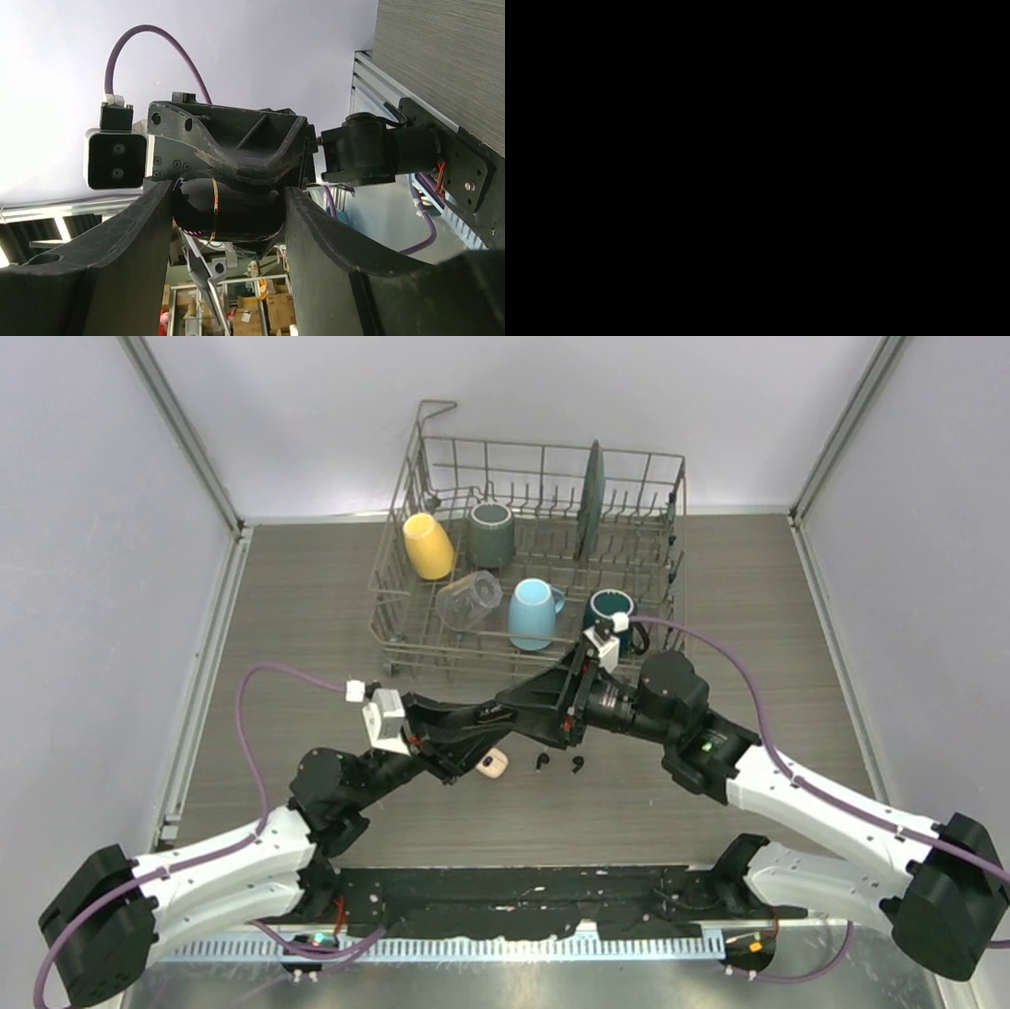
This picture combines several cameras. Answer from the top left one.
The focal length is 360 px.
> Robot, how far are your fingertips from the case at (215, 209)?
~0.8 inches
